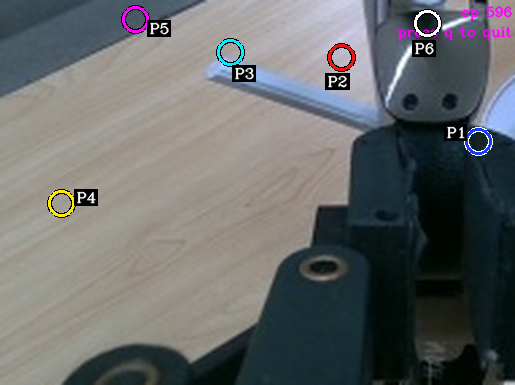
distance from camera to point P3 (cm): 41.7
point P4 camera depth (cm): 36.6
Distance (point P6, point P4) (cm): 30.9
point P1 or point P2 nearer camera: point P1
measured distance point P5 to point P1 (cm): 146.3
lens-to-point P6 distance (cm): 9.1
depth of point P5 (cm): 146.4
